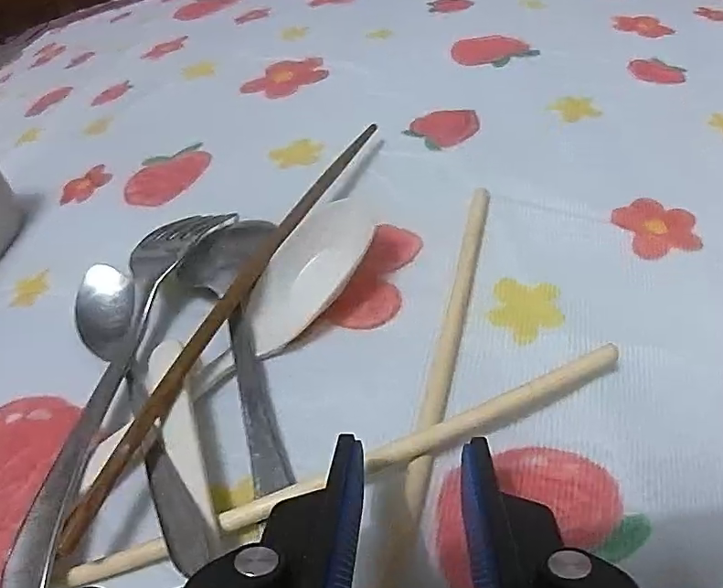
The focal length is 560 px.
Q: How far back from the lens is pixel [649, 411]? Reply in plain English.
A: Roughly 13.9 centimeters from the viewpoint.
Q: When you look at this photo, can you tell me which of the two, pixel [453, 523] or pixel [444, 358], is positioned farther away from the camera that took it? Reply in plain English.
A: Pixel [444, 358] is farther.
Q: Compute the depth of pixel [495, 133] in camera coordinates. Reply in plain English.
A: Close to 24.6 centimeters.
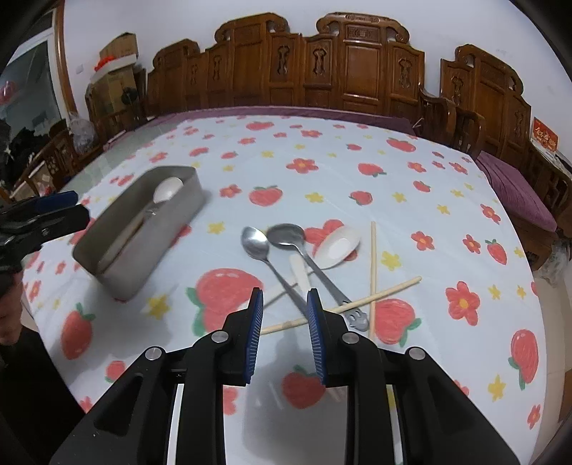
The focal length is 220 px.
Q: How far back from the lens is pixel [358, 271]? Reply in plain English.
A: Roughly 22.5 centimeters from the viewpoint.
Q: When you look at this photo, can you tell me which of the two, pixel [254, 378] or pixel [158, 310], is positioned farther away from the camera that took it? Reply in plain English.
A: Pixel [158, 310] is farther.
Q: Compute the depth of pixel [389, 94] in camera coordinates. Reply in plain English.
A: Close to 89.3 centimeters.
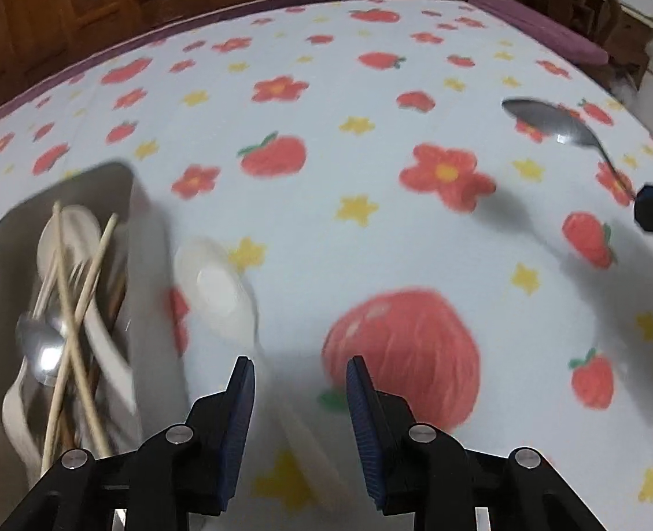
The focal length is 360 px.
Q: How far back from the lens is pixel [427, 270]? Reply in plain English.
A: Roughly 19.3 centimeters from the viewpoint.
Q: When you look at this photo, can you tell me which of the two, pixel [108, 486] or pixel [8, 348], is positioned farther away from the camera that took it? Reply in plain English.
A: Pixel [8, 348] is farther.
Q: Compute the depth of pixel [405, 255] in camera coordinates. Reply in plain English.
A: Close to 19.9 centimeters.
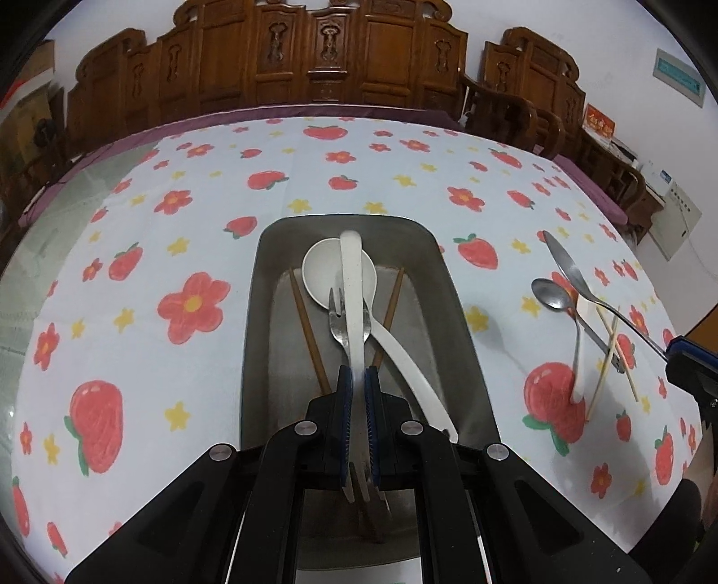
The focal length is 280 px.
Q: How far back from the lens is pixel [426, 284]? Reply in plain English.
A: Roughly 20.3 centimeters from the viewpoint.
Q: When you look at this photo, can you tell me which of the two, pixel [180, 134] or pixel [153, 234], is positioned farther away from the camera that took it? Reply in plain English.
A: Pixel [180, 134] is farther.
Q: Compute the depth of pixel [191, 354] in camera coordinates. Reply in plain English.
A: Close to 17.5 centimeters.
